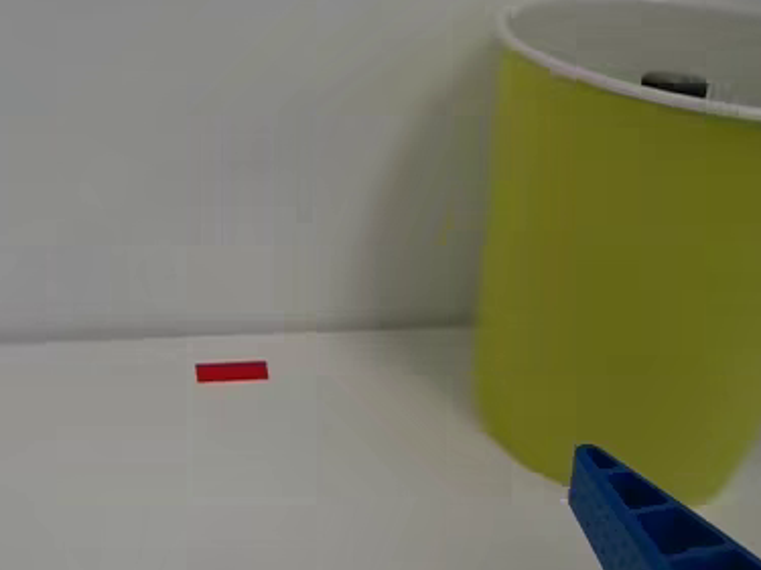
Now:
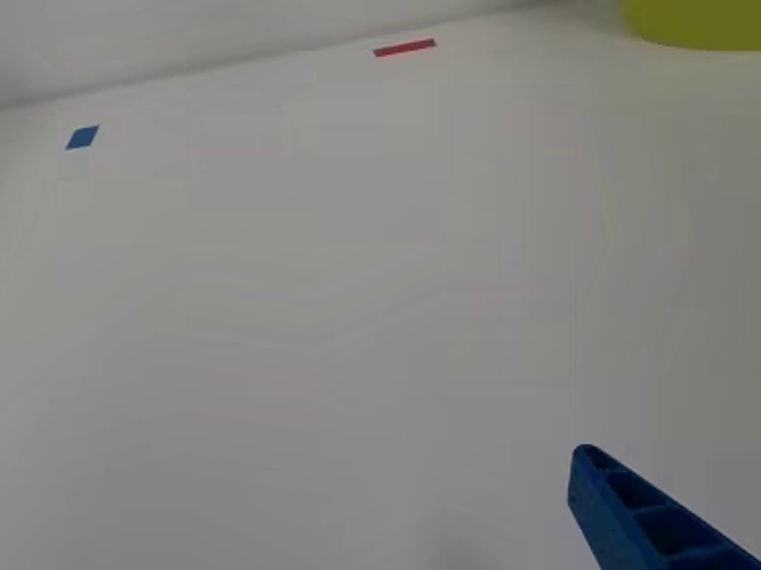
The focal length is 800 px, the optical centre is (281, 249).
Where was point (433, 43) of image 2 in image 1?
[263, 371]
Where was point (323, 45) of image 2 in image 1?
[140, 336]
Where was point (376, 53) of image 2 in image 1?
[198, 371]
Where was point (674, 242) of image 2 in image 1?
out of view
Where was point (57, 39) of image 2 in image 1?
out of view
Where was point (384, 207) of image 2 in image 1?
out of view
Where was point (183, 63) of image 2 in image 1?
out of view
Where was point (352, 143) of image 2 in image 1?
out of view
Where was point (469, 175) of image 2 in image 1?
out of view
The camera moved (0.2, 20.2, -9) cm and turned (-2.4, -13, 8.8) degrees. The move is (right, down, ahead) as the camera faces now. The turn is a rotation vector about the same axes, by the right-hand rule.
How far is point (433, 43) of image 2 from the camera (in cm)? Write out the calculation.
In image 1: (263, 371)
Lens distortion: small
With the camera's turn undone = (263, 371) rotated by (2.4, 13, -8.8) degrees = (463, 327)
Parallax in y = 327 - 43 = 284 px
Pixels from centre = 327 - 249 = 78 px
Depth = (focal length × move down - pixels from centre × move ahead) / parallax = (800 × 20.2 - 78 × (-9)) / 284 = (16160 - (-702)) / 284 = 16862 / 284 = 59.4 cm
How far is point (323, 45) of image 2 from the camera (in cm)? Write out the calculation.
In image 1: (140, 336)
Lens distortion: small
With the camera's turn undone = (140, 336) rotated by (2.4, 13, -8.8) degrees = (335, 308)
Parallax in y = 308 - 45 = 263 px
Pixels from centre = 308 - 249 = 59 px
Depth = (focal length × move down - pixels from centre × move ahead) / parallax = (800 × 20.2 - 59 × (-9)) / 263 = (16160 - (-531)) / 263 = 16691 / 263 = 63.5 cm
